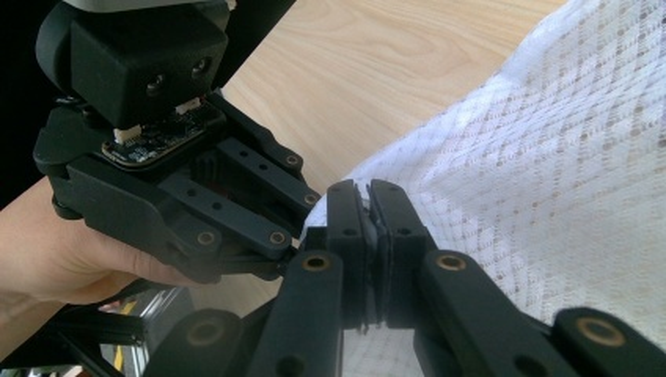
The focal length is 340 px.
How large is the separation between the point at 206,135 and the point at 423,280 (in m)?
0.105

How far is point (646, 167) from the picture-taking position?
126mm

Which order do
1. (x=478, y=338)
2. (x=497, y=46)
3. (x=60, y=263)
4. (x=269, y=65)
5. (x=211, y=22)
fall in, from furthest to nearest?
(x=269, y=65) > (x=497, y=46) > (x=60, y=263) > (x=211, y=22) > (x=478, y=338)

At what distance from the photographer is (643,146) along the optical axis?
12.8 cm

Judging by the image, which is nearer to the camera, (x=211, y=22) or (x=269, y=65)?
(x=211, y=22)

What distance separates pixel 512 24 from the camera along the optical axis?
20.4cm

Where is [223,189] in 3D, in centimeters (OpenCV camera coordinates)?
(-4.7, 0.1, 14.9)

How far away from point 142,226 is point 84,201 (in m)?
0.024

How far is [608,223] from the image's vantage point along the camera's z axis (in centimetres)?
13.0

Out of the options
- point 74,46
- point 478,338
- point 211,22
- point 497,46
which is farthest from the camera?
point 497,46

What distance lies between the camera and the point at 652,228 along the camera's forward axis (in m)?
0.122

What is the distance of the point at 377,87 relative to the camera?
0.247 m

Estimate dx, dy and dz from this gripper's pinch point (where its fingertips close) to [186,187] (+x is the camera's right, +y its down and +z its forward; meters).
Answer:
(-0.060, -0.007, 0.008)

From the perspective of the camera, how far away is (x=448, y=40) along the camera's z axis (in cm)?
22.7

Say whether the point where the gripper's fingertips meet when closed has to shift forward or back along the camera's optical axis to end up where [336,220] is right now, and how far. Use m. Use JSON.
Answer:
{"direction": "back", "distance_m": 0.031}

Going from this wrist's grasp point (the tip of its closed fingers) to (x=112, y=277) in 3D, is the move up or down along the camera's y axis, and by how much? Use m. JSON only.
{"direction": "down", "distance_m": 0.036}

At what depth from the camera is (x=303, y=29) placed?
0.342 m

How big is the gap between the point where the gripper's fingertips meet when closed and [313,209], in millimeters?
26

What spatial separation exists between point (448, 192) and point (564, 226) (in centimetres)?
4.8

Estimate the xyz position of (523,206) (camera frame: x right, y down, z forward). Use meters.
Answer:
(0.083, 0.008, 0.147)

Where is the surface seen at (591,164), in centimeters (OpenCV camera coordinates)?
(10.3, -1.0, 13.5)

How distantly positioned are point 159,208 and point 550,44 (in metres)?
0.170

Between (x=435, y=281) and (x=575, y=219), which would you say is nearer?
(x=435, y=281)

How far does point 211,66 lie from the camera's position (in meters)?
0.123

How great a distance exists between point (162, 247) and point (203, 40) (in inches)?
2.74

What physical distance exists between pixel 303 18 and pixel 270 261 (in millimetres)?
309

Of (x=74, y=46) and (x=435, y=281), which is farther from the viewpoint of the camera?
(x=74, y=46)
